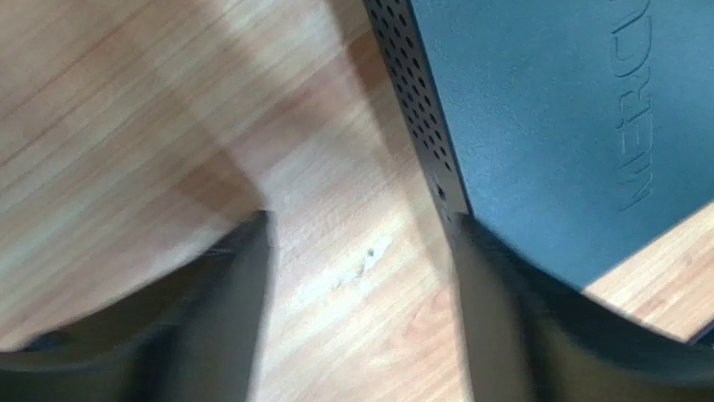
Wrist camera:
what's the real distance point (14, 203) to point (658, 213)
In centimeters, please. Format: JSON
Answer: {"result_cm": 16.6}
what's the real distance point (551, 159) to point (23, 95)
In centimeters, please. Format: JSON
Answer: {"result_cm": 11.1}
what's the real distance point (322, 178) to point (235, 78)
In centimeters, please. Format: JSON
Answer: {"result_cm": 3.6}
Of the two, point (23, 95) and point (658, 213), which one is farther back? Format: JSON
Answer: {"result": "point (658, 213)"}
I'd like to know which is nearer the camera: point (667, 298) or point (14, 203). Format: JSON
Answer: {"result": "point (14, 203)"}
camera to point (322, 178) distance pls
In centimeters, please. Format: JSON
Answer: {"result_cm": 15.2}
